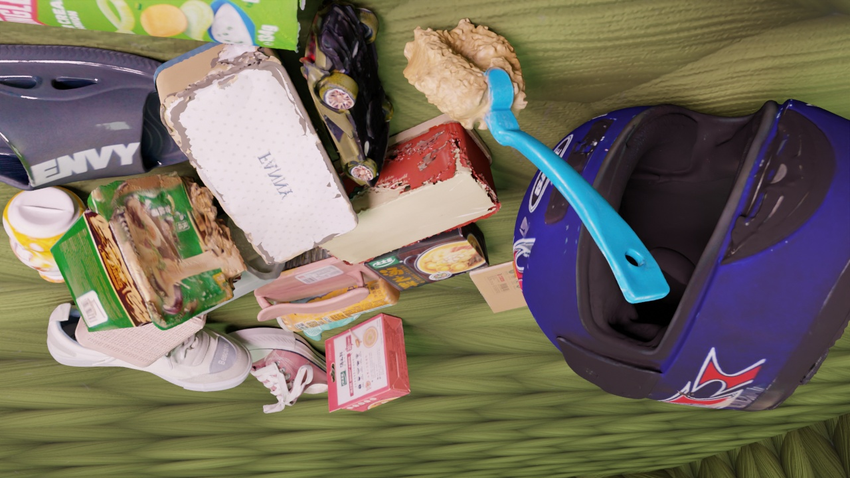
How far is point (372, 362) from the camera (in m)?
0.865
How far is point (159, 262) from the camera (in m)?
0.458
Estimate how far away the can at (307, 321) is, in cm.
73.4
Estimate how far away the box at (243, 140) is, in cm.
44.6
